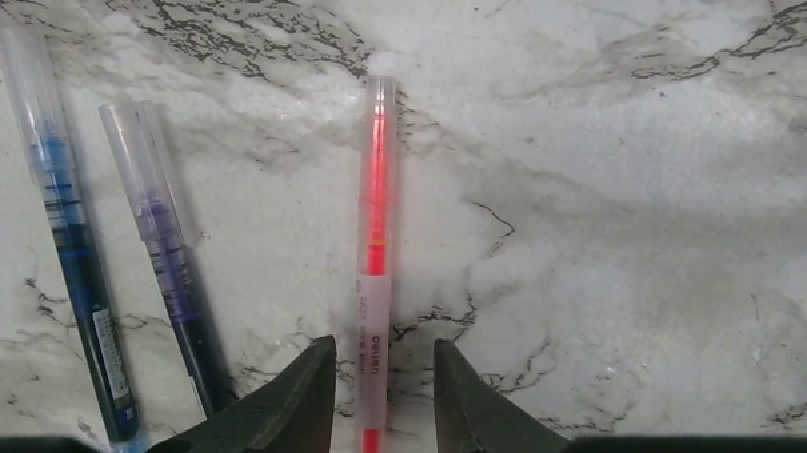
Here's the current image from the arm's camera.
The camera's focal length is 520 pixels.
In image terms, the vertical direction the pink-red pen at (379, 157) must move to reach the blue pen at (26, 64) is up.
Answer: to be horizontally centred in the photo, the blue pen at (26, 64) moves right.
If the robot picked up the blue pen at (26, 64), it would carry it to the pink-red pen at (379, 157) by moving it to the right in the frame.
